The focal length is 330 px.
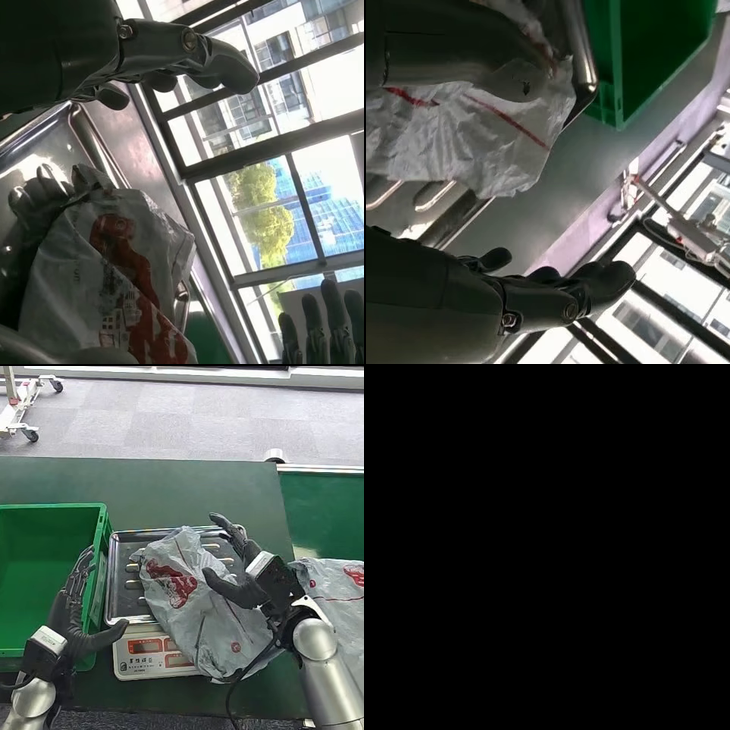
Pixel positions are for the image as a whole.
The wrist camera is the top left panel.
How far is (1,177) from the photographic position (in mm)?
234

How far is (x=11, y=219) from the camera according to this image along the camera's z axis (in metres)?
0.235

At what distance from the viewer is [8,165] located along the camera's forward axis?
0.792ft

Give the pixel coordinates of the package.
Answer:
(110, 281)

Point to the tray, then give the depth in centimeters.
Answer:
[11,168], 24.4 centimeters

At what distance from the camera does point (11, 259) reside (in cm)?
22.3

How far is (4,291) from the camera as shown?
0.209 m

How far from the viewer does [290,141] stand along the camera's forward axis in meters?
2.299

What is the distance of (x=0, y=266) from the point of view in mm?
212
